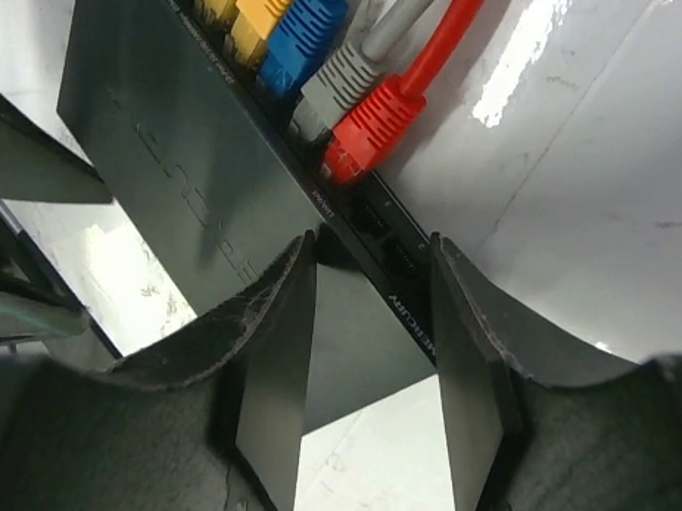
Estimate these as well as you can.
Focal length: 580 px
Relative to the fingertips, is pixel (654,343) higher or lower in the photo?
lower
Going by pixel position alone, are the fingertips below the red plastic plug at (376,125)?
yep
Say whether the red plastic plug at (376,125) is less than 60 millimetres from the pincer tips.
yep
